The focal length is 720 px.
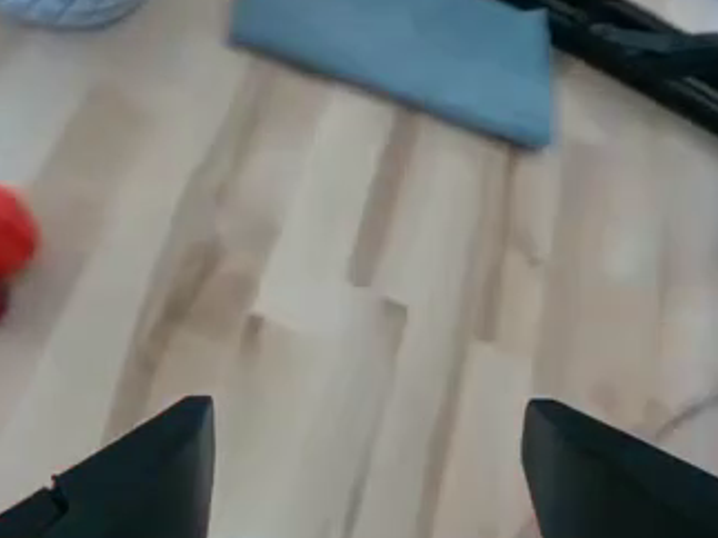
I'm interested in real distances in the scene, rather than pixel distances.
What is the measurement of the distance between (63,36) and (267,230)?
16.6 cm

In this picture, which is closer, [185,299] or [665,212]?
[185,299]

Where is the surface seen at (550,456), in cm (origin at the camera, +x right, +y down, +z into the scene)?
(2.5, 2.5, 9.8)

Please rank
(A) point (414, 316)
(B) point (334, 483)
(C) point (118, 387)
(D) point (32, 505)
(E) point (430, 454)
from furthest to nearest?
(A) point (414, 316) → (E) point (430, 454) → (B) point (334, 483) → (C) point (118, 387) → (D) point (32, 505)

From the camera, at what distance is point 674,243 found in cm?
55.4

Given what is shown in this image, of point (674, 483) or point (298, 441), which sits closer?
point (674, 483)

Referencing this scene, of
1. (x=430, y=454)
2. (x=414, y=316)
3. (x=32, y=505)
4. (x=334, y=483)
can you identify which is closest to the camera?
(x=32, y=505)

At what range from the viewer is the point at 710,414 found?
495mm

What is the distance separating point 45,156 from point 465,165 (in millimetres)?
270

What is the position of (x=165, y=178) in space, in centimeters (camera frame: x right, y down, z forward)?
(-11.0, -5.1, 40.3)

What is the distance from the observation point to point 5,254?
0.32m

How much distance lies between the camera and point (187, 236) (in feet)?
1.29

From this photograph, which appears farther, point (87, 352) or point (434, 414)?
point (434, 414)

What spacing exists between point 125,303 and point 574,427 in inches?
12.07

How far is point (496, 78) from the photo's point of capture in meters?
0.53

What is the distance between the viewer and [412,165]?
1.583ft

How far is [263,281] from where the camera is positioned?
0.40 m

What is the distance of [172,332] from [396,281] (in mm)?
141

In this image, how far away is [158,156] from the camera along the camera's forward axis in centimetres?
40.8

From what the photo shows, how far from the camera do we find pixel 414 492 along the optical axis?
0.38 m

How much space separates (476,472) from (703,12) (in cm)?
51.4

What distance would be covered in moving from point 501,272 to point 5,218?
0.30m

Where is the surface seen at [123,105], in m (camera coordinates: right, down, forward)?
(-0.137, -0.095, 0.412)
